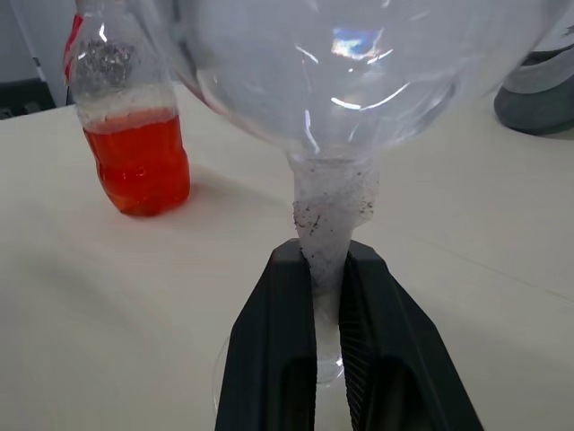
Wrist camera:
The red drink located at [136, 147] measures 0.063 meters across.
